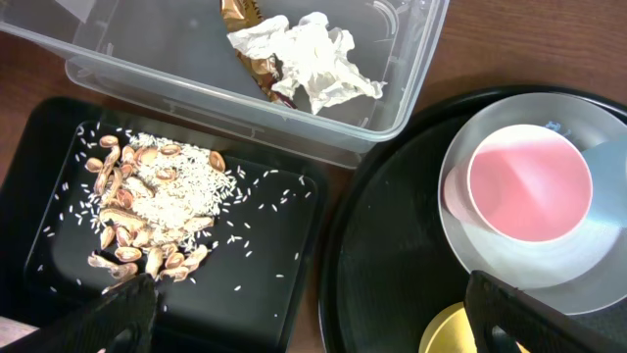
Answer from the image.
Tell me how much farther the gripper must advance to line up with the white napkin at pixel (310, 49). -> 0.218 metres.
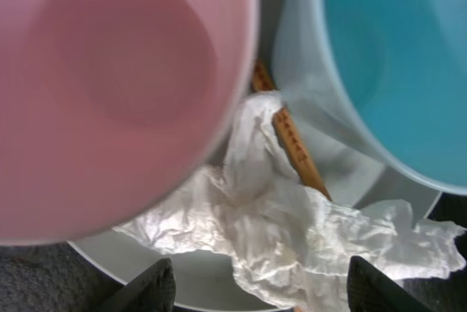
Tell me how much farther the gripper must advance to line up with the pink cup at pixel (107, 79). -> 0.056 metres.
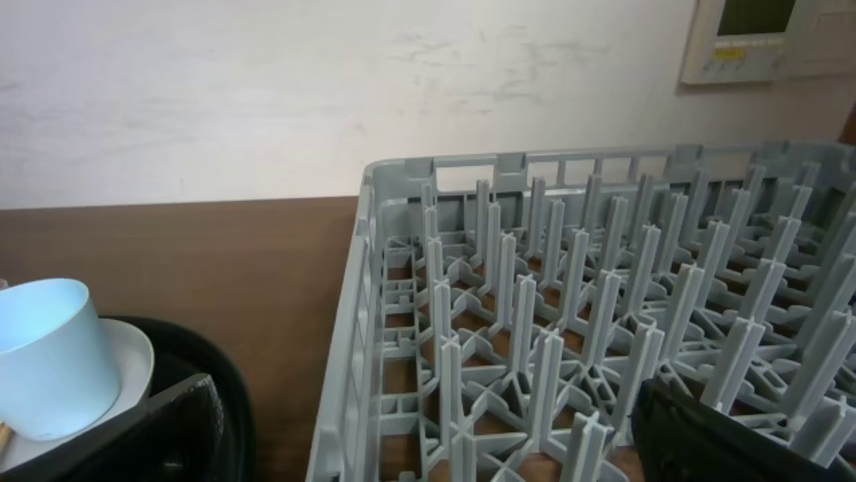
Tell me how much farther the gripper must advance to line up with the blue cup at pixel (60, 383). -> 0.125 metres.
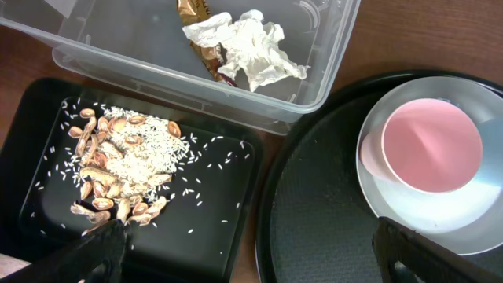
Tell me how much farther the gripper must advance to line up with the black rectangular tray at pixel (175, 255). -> 0.125 metres.
